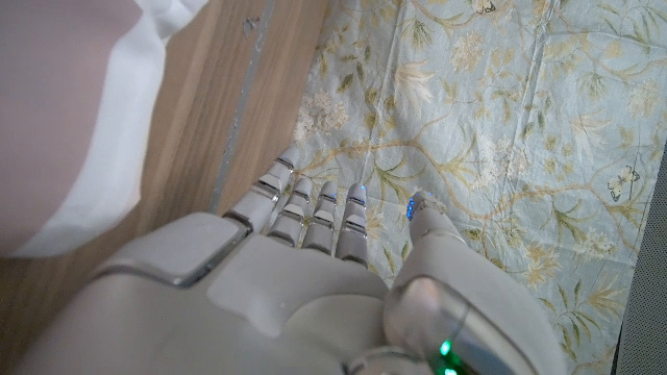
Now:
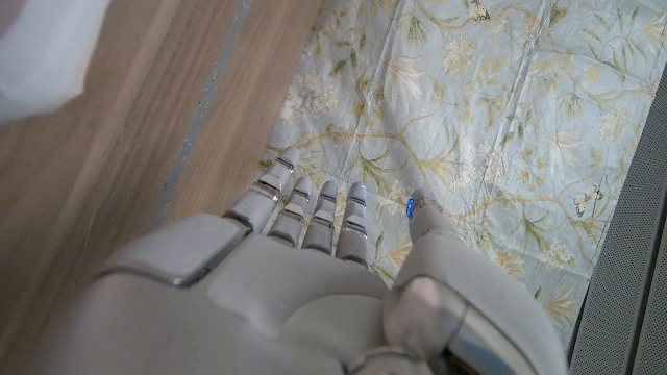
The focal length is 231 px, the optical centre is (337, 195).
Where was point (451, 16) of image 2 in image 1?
[455, 13]
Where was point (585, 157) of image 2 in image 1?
[614, 138]
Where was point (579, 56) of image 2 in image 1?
[597, 34]
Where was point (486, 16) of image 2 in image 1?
[491, 7]
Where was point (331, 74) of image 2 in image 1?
[339, 90]
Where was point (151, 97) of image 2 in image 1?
[184, 161]
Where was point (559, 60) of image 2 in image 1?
[574, 41]
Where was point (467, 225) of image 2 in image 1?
[494, 224]
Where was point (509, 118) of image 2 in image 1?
[527, 108]
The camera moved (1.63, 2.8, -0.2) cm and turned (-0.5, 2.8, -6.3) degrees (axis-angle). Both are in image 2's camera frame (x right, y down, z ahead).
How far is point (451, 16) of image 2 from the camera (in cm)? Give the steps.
Same point in image 1: (455, 13)
Lens distortion: small, but non-square pixels can throw off triangulation
Depth by eye ≈ 51.8 cm
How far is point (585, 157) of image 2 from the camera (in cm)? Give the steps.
Same point in image 1: (614, 138)
Lens distortion: small
Corrected for the turn = (614, 138) rotated by (0.5, -2.8, 6.3) degrees = (593, 168)
Shift in y = 168 − 157 = 11 px
Pixels from centre = 168 − 195 = -27 px
Depth = (focal length × move down − pixels from centre × move ahead) / shift = (231 × 2.8 − (-27) × (-0.2)) / 11 = (646.8 − 5.4) / 11 = 641.4 / 11 = 58.3 cm
